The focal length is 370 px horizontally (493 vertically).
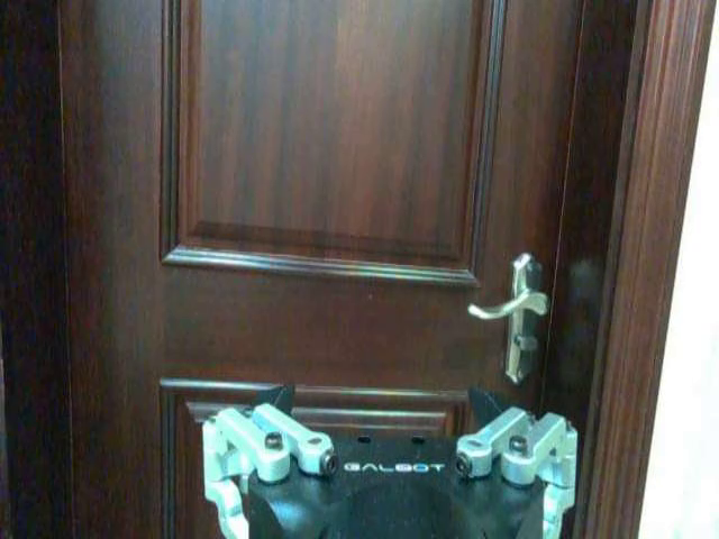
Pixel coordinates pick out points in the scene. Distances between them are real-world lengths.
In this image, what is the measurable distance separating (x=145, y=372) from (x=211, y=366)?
0.087 m

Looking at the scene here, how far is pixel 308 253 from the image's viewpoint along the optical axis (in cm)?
50.2

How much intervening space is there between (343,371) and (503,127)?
34.5 centimetres

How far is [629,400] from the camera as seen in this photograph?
445 millimetres

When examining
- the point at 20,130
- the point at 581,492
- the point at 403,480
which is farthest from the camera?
the point at 581,492

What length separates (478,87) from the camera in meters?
0.505

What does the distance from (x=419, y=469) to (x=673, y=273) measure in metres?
0.468

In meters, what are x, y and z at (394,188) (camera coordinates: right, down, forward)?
(0.042, -0.090, 0.507)

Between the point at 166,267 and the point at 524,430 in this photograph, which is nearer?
the point at 524,430

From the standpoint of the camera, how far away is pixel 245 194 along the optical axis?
487mm

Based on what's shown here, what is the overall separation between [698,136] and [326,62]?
1.547 feet

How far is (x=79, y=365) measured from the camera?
480mm

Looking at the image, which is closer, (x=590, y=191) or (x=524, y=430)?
(x=524, y=430)

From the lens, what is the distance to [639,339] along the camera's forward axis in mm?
439

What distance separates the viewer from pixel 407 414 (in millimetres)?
536

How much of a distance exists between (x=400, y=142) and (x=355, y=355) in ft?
0.763

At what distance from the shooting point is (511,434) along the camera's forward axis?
0.451 feet

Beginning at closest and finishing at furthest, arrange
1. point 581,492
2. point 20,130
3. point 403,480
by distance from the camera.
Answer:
point 403,480 < point 20,130 < point 581,492

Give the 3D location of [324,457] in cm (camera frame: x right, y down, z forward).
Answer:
(-1.4, 4.8, 12.7)

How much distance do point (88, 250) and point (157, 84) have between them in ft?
0.606

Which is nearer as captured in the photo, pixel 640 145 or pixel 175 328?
pixel 640 145

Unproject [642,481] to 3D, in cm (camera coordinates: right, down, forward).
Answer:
(34.9, 19.4, 45.5)

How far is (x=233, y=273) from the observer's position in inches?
19.35
